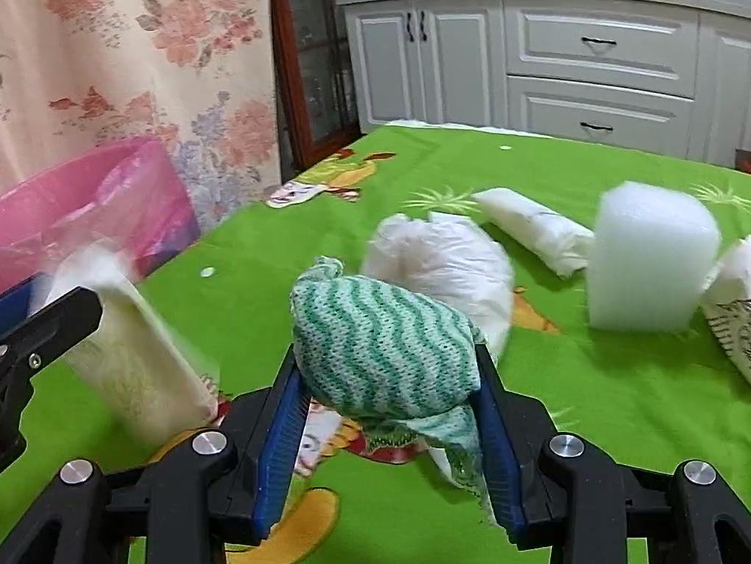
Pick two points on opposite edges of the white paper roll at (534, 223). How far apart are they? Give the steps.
Physical span ≈ 3.0 cm
Opposite edges: (519, 243), (548, 207)
Span in the image = sqrt((548 - 519)^2 + (243 - 207)^2) = 46 px
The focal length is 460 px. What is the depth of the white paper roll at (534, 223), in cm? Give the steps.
Depth = focal length * physical span / span in the image = 460 * 3.0 / 46 = 30.0 cm
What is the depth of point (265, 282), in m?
0.310
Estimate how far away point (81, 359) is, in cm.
16.1
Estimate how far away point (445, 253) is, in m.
0.206
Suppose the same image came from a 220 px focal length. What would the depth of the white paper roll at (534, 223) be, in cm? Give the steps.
Depth = focal length * physical span / span in the image = 220 * 3.0 / 46 = 14.3 cm
